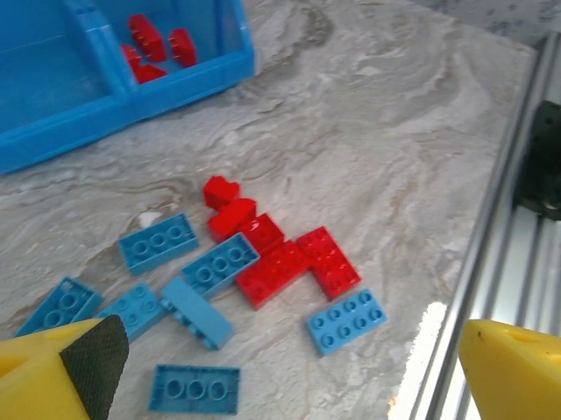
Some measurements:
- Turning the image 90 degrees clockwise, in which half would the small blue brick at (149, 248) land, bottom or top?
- top
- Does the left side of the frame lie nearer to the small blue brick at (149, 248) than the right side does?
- yes
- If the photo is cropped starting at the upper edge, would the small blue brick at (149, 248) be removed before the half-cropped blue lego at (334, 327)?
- yes
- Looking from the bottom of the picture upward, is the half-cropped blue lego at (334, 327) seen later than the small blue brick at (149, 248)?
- no
